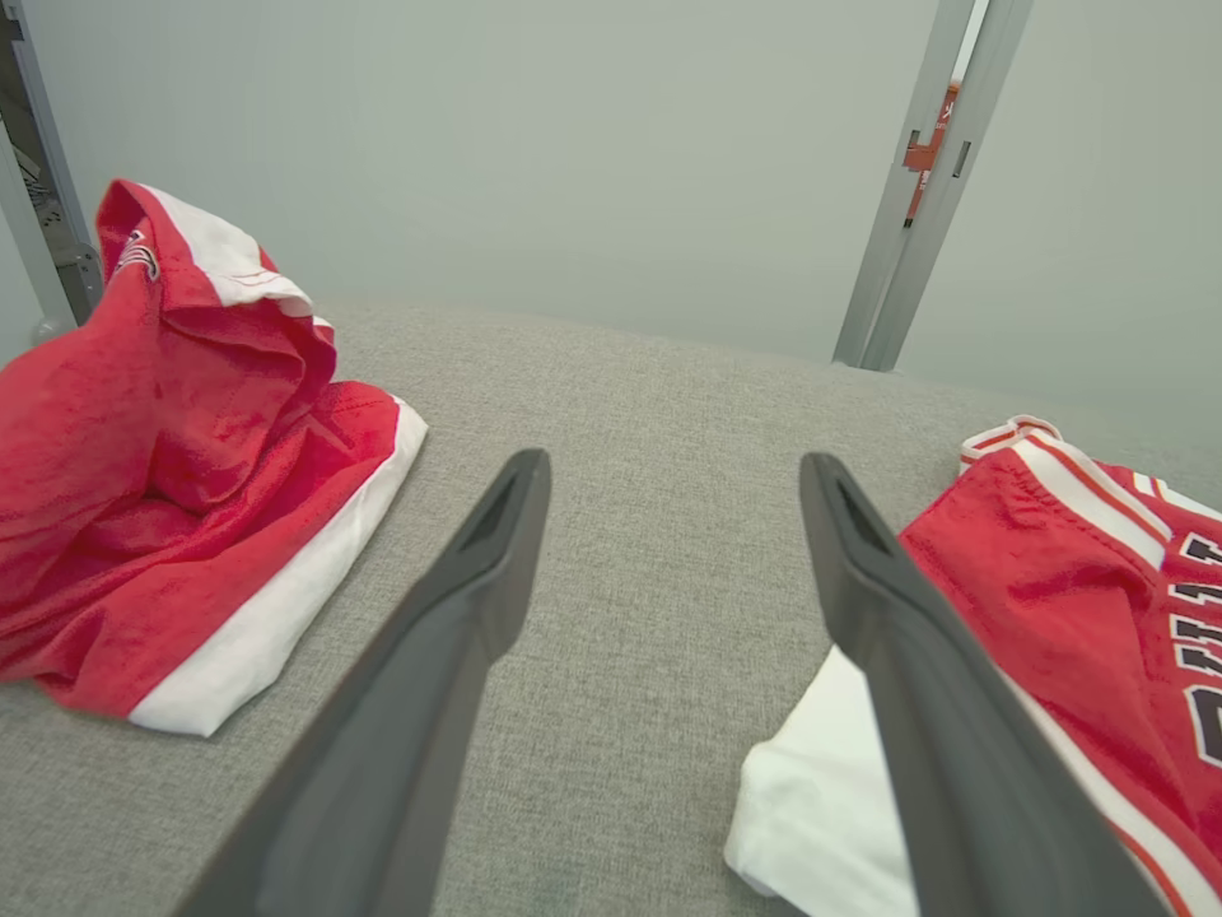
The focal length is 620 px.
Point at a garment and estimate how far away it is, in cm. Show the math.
Position in the image: (103, 552)
Edge pixels: (6, 679), (299, 290)
Size in pixels = √((299 - 6)² + (679 - 290)²) = 487 px
Physical size ≈ 15.1 cm
Depth = focal length × physical size / size in pixels = 620 × 15.1 / 487 = 19.2 cm
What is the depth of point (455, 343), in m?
0.402
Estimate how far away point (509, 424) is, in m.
0.321
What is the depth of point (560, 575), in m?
0.242
